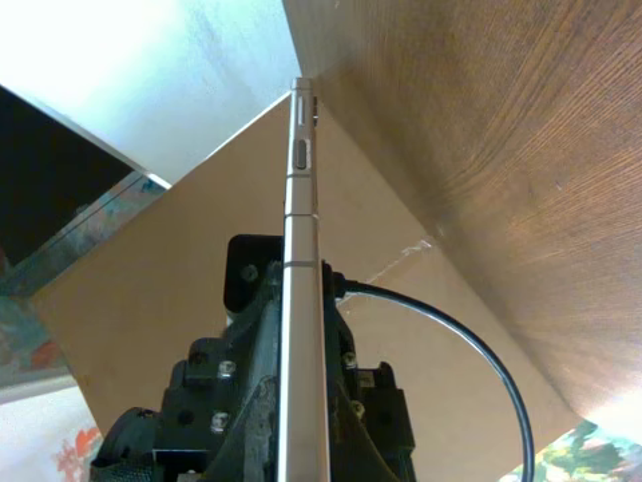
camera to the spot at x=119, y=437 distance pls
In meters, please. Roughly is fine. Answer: 0.23 m, roughly.
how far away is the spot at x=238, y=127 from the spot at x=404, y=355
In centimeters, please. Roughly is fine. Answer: It comes to 58 cm.
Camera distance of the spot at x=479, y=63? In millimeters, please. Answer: I'd estimate 341 mm.
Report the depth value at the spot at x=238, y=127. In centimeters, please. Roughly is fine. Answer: The camera is 93 cm from the spot at x=238, y=127.
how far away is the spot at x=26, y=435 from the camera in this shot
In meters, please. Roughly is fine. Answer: Roughly 1.66 m from the viewpoint.
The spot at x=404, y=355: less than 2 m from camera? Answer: yep
